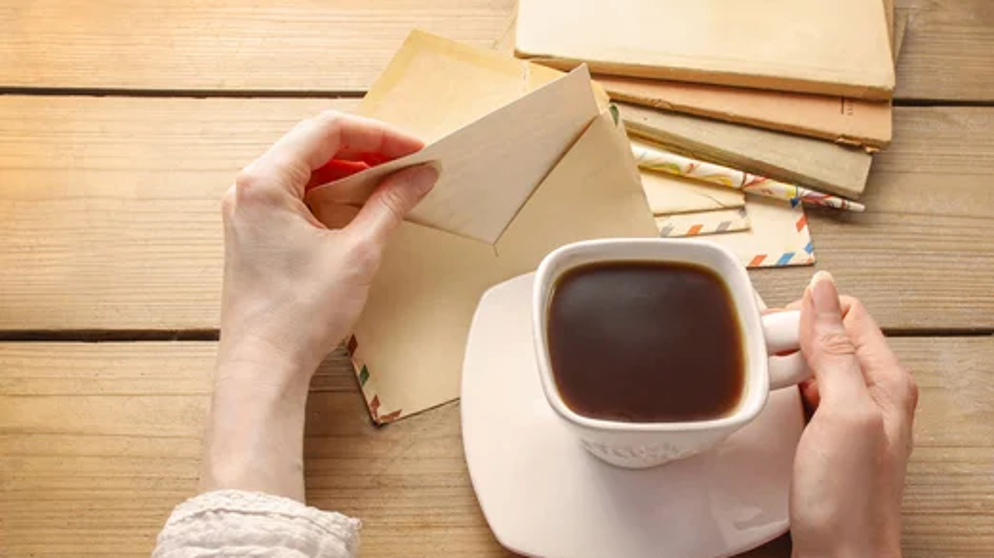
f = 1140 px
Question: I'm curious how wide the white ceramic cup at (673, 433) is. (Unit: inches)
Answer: Approx. 4 in

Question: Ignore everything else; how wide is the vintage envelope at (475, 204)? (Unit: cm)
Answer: Approx. 18 cm

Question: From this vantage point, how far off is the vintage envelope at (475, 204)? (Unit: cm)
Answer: Approx. 52 cm

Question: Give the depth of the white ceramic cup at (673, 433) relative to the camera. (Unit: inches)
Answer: Approx. 16 in

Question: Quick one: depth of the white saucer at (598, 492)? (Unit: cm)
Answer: Approx. 47 cm

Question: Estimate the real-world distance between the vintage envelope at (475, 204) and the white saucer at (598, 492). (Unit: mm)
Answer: Approx. 144 mm

